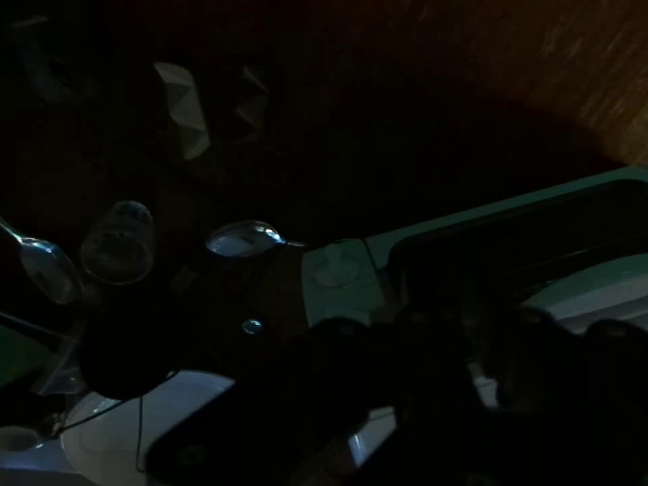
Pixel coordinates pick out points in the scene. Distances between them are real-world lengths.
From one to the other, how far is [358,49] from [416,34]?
49 mm

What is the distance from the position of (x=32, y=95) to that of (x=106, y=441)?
15.09 inches

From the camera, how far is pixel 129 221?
0.409 m

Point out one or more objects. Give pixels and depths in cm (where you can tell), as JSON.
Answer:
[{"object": "white plate", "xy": [113, 439], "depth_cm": 57.1}, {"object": "spoon", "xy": [243, 239], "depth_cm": 45.0}, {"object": "clear cup", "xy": [118, 244]}]

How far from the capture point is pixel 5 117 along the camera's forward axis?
0.388 m

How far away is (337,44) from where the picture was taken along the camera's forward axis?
0.392 meters

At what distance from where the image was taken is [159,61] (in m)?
0.380

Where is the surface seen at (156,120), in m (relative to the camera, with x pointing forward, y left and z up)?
(0.404, 0.133, 0.098)

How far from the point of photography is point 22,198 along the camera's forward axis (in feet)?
1.392

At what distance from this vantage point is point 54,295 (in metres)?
0.453

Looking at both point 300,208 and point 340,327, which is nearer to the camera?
point 340,327

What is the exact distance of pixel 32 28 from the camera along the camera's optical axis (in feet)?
1.089

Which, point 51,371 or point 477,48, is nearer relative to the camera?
point 477,48

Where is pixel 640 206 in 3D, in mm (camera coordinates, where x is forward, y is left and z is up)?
(432, -287, 33)

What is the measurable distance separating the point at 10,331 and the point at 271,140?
0.993 feet

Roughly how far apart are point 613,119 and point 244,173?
1.172 feet

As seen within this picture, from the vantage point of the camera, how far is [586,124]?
46.5 cm

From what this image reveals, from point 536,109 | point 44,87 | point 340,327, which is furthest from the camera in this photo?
point 536,109
